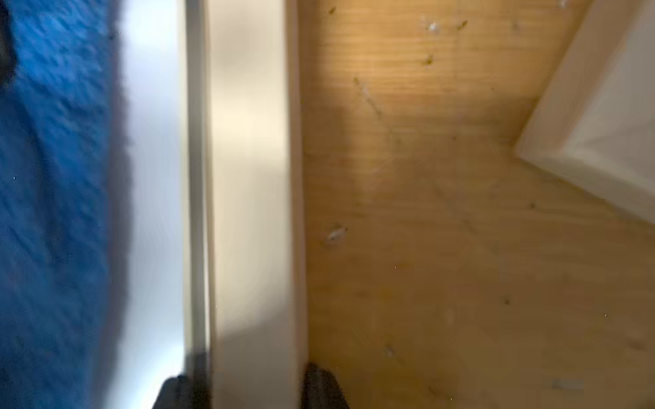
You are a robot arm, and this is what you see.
| lens-to-spot at pixel (334, 29) distance | 9.8 centimeters |
| measured depth of the spot at pixel (414, 262) | 10.2 centimeters |
| camera-to-spot at pixel (343, 8) distance | 9.8 centimeters |
| range to the spot at pixel (199, 220) | 8.8 centimeters |
